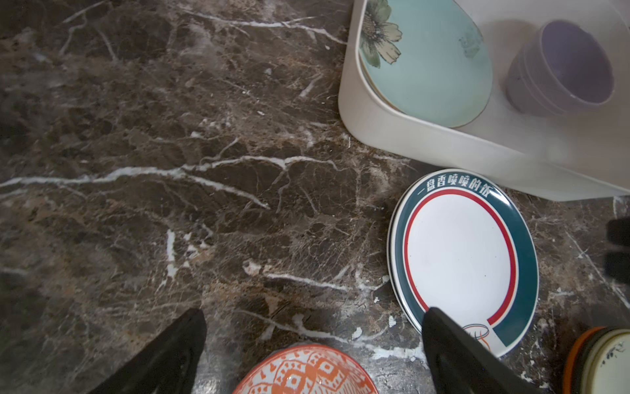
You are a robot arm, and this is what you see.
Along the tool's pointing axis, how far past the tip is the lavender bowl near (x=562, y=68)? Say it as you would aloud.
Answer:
Two hundred seventy-four millimetres.
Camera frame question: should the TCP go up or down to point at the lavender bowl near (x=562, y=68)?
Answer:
Up.
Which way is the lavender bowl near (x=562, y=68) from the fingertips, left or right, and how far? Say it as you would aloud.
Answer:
Right by three hundred forty-three millimetres.
